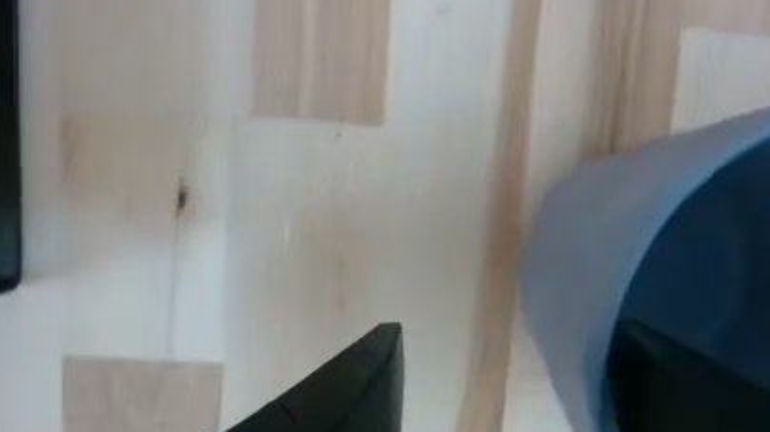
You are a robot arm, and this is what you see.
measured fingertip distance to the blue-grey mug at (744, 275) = 11 cm
